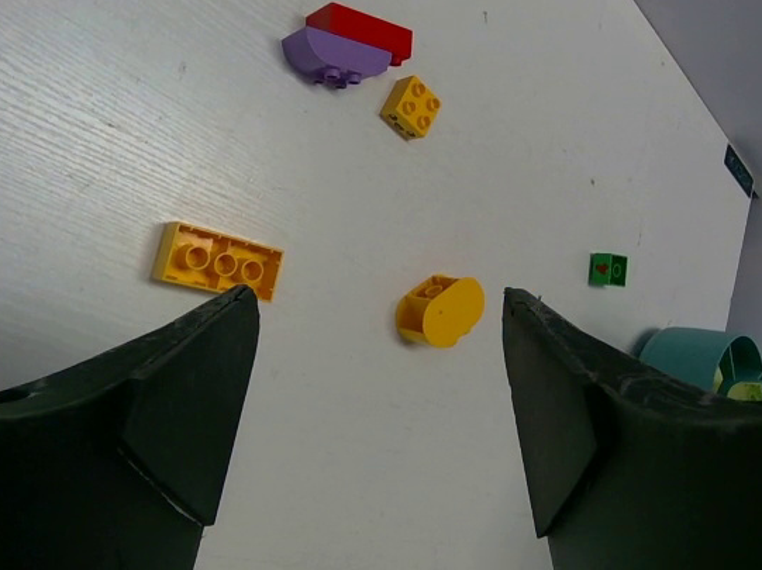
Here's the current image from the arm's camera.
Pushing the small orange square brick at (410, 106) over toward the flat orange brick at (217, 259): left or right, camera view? left
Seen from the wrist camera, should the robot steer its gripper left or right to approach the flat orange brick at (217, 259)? left
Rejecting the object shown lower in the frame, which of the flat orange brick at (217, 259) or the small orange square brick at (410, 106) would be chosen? the small orange square brick
